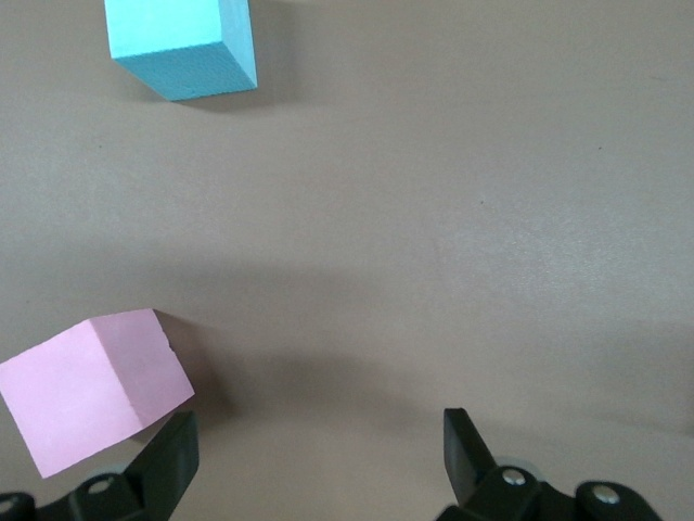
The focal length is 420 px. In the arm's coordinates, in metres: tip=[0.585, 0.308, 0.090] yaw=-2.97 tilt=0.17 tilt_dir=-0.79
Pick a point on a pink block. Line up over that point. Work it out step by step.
Pink block: pixel (85, 390)
Where the gripper would land: (345, 362)
Gap right in the picture ≈ -0.124 m
Gap up in the picture ≈ -0.002 m
Picture right, in the arm's axes = (cos(yaw), sin(yaw)) = (cos(-2.97), sin(-2.97)) = (-0.985, -0.171)
Picture up, in the arm's axes = (-sin(yaw), cos(yaw)) = (0.171, -0.985)
Move = gap right * picture right + gap up * picture up = -0.124 * (-0.985, -0.171) + (-0.002) * (0.171, -0.985) = (0.122, 0.023) m
Target = tip + move = (0.585, 0.308) + (0.122, 0.023) = (0.707, 0.331) m
Distance to move = sqrt(0.122^2 + 0.023^2) = 0.124 m
Lined up before moving (within 0.02 m)? 0.124 >= 0.02, so no
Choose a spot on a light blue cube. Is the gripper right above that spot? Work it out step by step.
Light blue cube: pixel (187, 48)
Where the gripper would land: (345, 362)
Gap right in the picture ≈ -0.071 m
Gap up in the picture ≈ 0.169 m
Picture right, in the arm's axes = (cos(yaw), sin(yaw)) = (cos(-2.97), sin(-2.97)) = (-0.985, -0.171)
Picture up, in the arm's axes = (-sin(yaw), cos(yaw)) = (0.171, -0.985)
Move = gap right * picture right + gap up * picture up = -0.071 * (-0.985, -0.171) + 0.169 * (0.171, -0.985) = (0.099, -0.154) m
Target = tip + move = (0.585, 0.308) + (0.099, -0.154) = (0.684, 0.154) m
Distance to move = sqrt(0.099^2 + (-0.154)^2) = 0.183 m
Lined up (within 0.02 m)? 0.183 >= 0.02, so no
